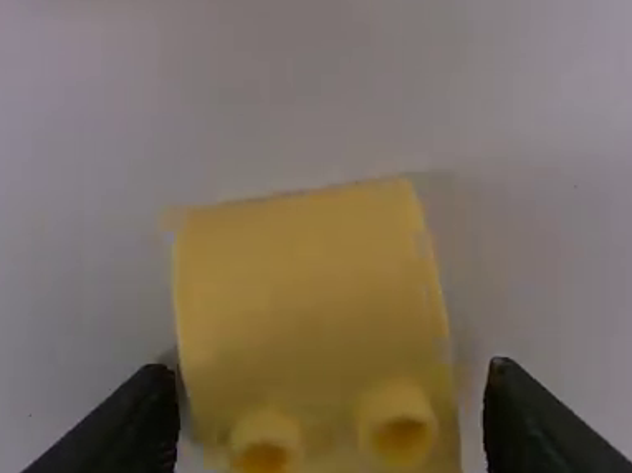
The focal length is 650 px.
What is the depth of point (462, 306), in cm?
9.4
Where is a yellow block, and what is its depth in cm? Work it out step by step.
Pixel: (315, 291)
Opposite edges: (188, 395), (452, 358)
Size in the image = sqrt((452 - 188)^2 + (395 - 358)^2) = 267 px
Actual size ≈ 3.2 cm
Depth = focal length * actual size / size in the image = 650 * 3.2 / 267 = 7.8 cm
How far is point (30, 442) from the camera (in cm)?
9.5
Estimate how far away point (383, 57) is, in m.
0.08
